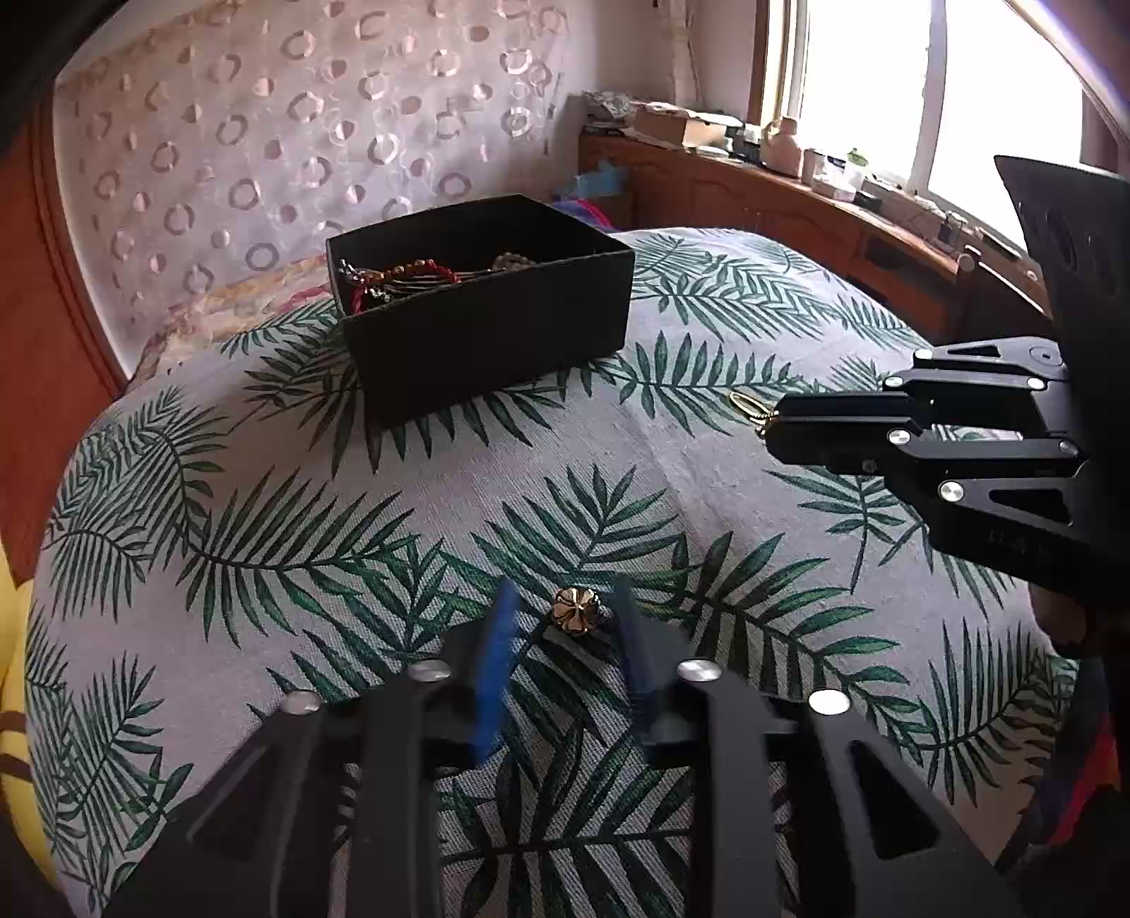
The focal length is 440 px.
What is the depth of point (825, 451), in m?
0.122
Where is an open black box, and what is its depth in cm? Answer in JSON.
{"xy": [488, 332], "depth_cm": 16.7}
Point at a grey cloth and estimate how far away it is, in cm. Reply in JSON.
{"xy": [438, 452], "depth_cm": 16.9}
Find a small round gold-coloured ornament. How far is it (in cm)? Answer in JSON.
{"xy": [578, 608], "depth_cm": 12.5}
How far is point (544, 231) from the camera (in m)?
0.228
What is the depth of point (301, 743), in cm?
5.3
